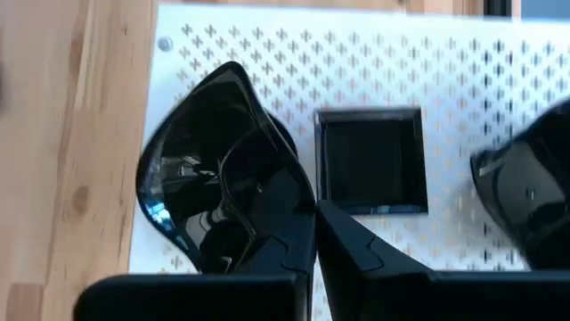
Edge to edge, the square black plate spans 6 centimetres.
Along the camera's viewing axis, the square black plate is 17 centimetres out.
